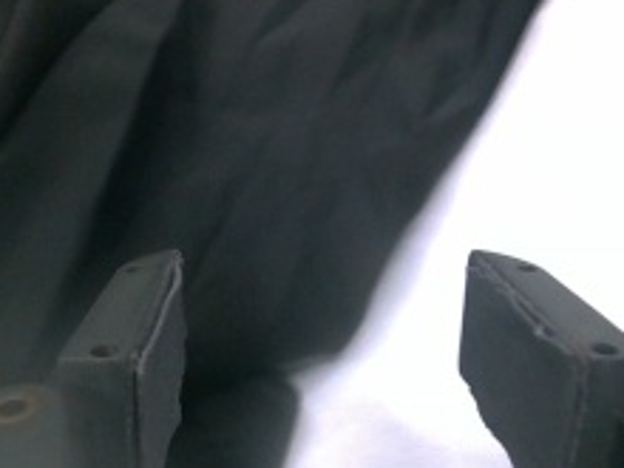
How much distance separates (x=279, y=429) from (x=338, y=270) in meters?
0.054

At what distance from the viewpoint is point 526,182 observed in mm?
171

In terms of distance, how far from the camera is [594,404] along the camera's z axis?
0.071m

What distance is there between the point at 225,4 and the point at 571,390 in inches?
6.59

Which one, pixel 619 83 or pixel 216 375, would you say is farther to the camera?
pixel 619 83

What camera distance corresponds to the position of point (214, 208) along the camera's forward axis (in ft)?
0.557

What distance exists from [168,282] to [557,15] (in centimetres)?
17.9

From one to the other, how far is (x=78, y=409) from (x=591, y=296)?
125 mm

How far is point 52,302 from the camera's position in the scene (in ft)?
0.492

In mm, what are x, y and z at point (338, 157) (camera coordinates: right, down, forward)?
(7, -22, 178)

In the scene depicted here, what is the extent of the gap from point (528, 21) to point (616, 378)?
0.169 meters

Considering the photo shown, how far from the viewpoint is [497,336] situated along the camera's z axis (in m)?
0.088

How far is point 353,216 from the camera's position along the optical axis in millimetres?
170

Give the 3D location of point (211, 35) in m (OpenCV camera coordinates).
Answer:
(-0.032, -0.062, 0.193)

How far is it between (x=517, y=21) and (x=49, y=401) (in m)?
0.190

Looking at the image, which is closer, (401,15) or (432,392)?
(432,392)

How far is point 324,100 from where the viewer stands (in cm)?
18.6

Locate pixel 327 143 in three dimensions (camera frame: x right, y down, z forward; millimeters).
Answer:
(4, -26, 180)

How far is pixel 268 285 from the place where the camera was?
160 mm

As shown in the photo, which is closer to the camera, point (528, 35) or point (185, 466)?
point (185, 466)

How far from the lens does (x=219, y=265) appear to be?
0.161 meters
